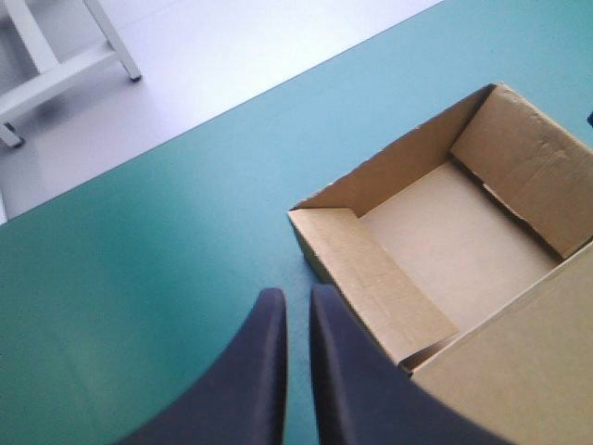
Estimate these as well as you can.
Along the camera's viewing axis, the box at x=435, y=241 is 49 centimeters out.
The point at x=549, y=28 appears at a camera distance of 63 centimeters.
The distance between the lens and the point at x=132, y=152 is 146 centimeters.
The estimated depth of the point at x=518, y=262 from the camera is 47 centimeters.
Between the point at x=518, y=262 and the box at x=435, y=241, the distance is 8 centimeters.
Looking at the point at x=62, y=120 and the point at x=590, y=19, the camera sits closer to the point at x=590, y=19.
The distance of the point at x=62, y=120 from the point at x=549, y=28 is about 149 centimeters.
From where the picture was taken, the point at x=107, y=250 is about 56 centimeters away.
